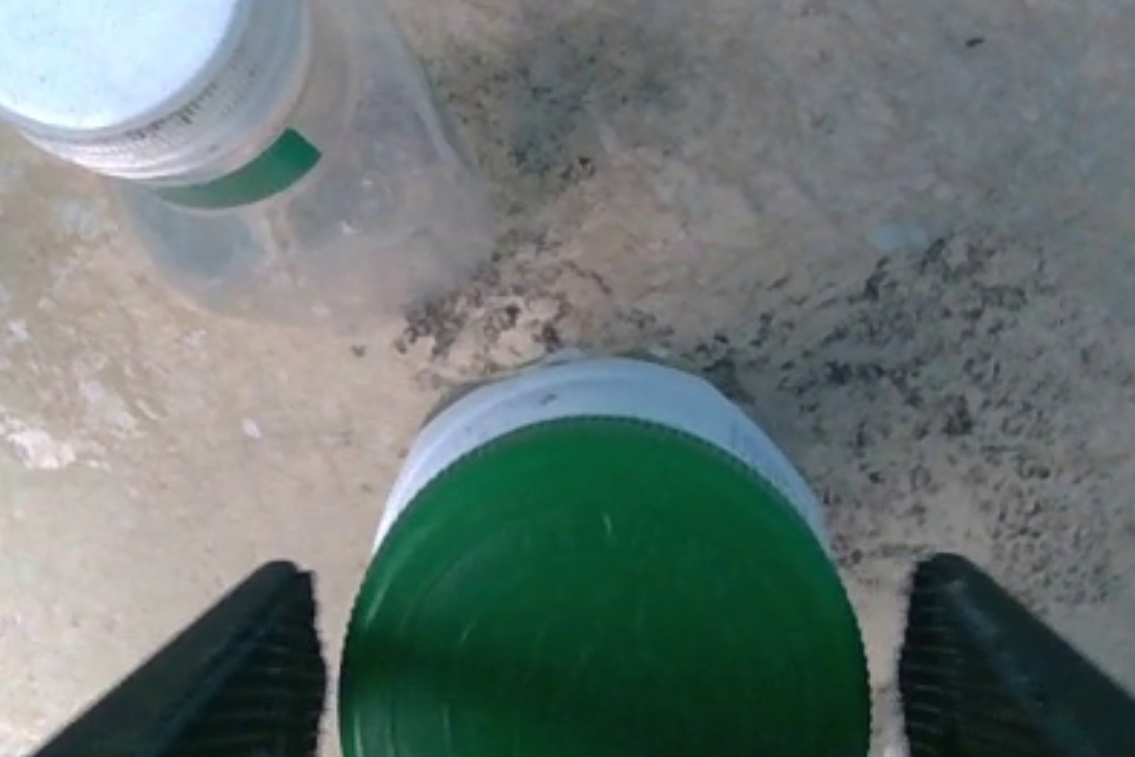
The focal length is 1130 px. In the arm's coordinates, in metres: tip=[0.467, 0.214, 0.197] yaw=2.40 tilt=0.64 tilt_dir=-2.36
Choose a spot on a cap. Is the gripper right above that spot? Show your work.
Cap: pixel (603, 683)
Spot straight below the gripper: (611, 616)
Error right in the image ≈ -0.001 m
Error up in the image ≈ -0.004 m
Image right, in the arm's axes = (cos(yaw), sin(yaw)) = (cos(2.40), sin(2.40)) = (-0.737, 0.675)
Image up, in the arm's axes = (-sin(yaw), cos(yaw)) = (-0.675, -0.737)
Move = error right * image right + error up * image up = -0.001 * (-0.737, 0.675) + (-0.004) * (-0.675, -0.737) = (0.003, 0.002) m
Goal = tip + move = (0.467, 0.214) + (0.003, 0.002) = (0.470, 0.216) m
Distance to move = sqrt(0.003^2 + 0.002^2) = 0.004 m
Lined up (within 0.02 m)? 0.004 < 0.02, so yes
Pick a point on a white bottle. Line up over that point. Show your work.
White bottle: pixel (128, 15)
Spot straight below the gripper: (611, 616)
Error right in the image ≈ -0.055 m
Error up in the image ≈ 0.063 m
Image right, in the arm's axes = (cos(yaw), sin(yaw)) = (cos(2.40), sin(2.40)) = (-0.737, 0.675)
Image up, in the arm's axes = (-sin(yaw), cos(yaw)) = (-0.675, -0.737)
Move = error right * image right + error up * image up = -0.055 * (-0.737, 0.675) + 0.063 * (-0.675, -0.737) = (-0.002, -0.084) m
Goal = tip + move = (0.467, 0.214) + (-0.002, -0.084) = (0.465, 0.130) m
Distance to move = sqrt((-0.002)^2 + (-0.084)^2) = 0.084 m
Lined up before the move (within 0.02 m)? 0.084 >= 0.02, so no
